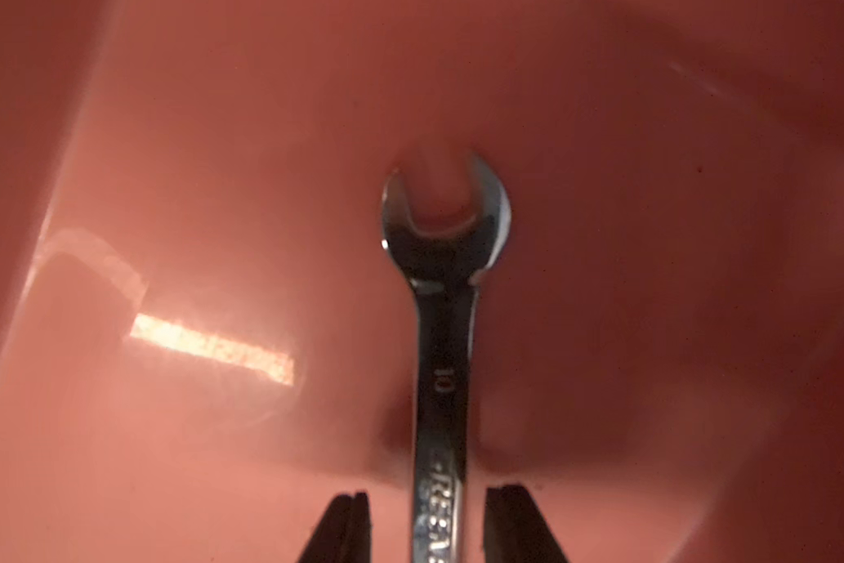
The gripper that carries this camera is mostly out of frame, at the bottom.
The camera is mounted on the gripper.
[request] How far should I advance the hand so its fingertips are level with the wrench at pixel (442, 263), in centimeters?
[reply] About 2.2 cm along the axis.
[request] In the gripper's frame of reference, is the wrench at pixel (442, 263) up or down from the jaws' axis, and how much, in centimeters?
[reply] It's 4.1 cm up.
